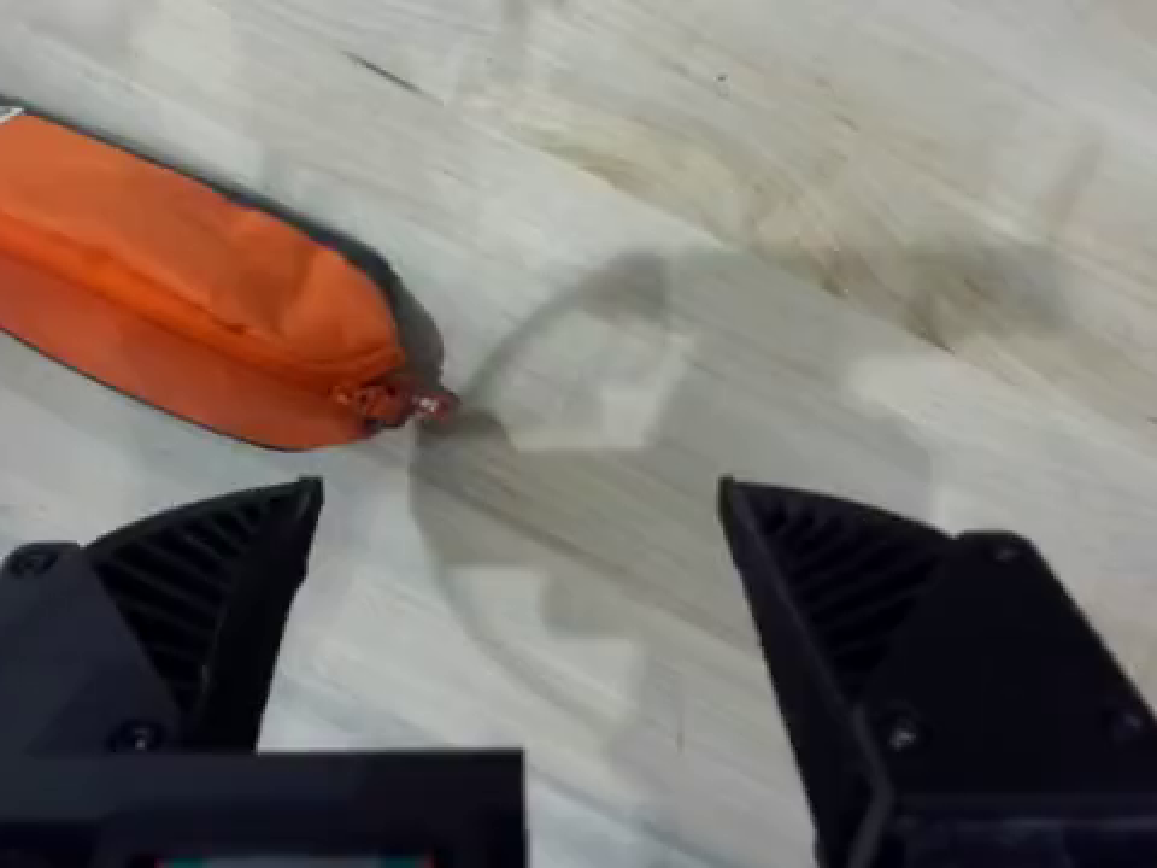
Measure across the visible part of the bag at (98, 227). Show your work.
Real size ~ 7.8 cm
Edges: (48, 355), (131, 147)
Size in the image = sqrt((131 - 48)**2 + (355 - 147)**2) = 224 px
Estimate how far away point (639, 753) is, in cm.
35.9
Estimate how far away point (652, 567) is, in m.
0.349
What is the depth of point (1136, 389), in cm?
32.2
